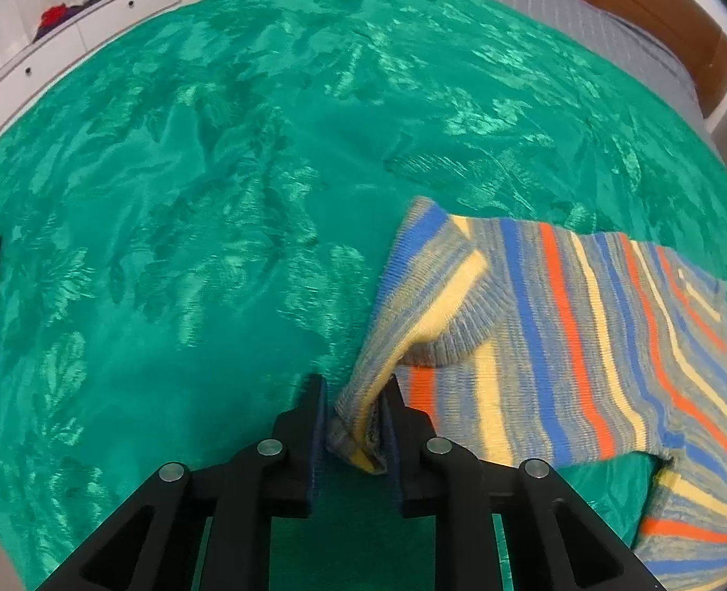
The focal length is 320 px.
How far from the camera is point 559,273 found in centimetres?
14.3

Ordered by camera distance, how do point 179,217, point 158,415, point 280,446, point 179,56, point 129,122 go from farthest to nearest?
point 179,56 > point 129,122 > point 179,217 > point 158,415 > point 280,446

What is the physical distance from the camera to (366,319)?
0.125 meters

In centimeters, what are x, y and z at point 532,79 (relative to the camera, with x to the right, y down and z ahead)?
(18.3, -23.0, 25.2)

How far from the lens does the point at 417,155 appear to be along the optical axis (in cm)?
16.8

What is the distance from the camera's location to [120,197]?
14.2cm

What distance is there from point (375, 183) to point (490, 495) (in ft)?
0.462

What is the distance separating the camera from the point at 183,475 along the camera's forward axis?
60mm

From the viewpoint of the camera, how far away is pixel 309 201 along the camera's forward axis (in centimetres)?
14.6

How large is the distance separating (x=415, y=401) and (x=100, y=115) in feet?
1.044

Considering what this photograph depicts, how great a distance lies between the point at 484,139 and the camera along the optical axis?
0.183 meters

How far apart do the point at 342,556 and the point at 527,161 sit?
0.763 feet

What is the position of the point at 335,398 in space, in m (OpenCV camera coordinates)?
(-0.010, 0.037, 0.111)

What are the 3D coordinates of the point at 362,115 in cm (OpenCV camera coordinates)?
(0.1, -11.2, 17.9)

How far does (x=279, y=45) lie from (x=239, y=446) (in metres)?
0.307

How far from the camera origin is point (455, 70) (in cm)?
22.8

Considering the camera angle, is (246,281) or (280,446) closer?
(280,446)

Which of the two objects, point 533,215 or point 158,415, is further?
point 533,215

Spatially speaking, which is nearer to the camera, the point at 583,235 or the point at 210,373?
the point at 210,373

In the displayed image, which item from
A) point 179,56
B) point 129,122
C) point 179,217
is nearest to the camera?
point 179,217

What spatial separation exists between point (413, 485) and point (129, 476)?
0.362 feet

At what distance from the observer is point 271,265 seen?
131mm

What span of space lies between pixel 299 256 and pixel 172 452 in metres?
0.096
